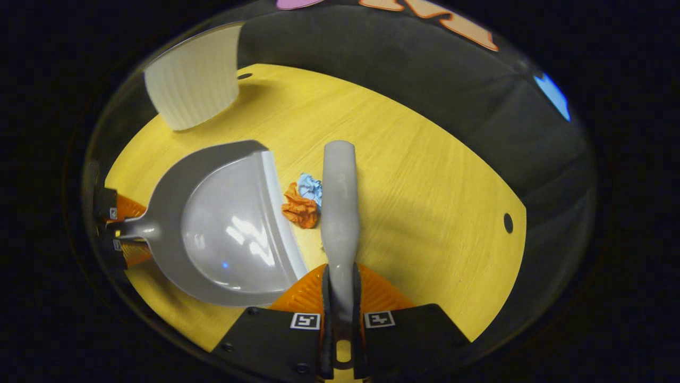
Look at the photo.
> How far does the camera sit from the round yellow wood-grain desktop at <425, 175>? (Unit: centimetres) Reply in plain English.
Looking through the camera, the round yellow wood-grain desktop at <425, 175> is about 25.7 centimetres away.
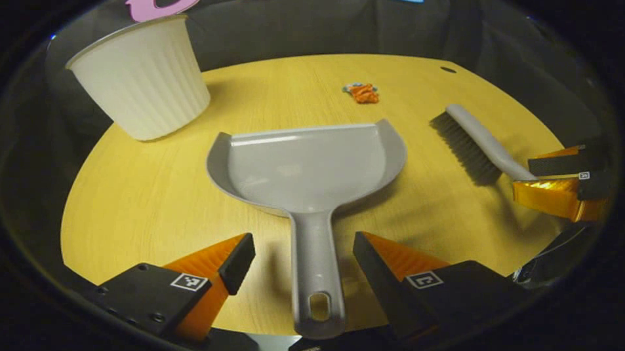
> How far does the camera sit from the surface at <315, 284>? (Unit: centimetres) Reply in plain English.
Looking through the camera, the surface at <315, 284> is about 11.9 centimetres away.
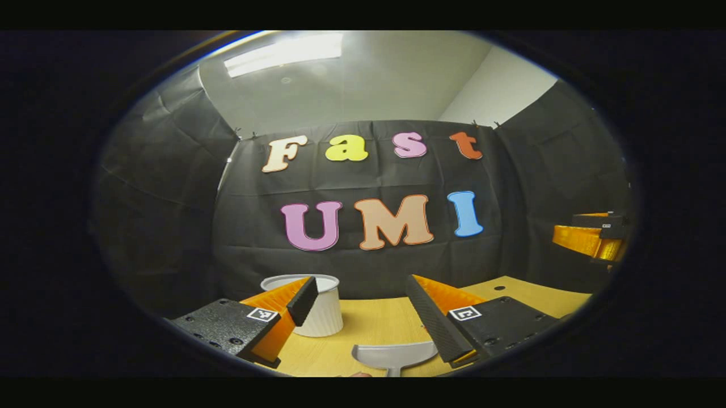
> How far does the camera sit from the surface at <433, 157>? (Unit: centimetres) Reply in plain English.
Looking through the camera, the surface at <433, 157> is about 103.6 centimetres away.
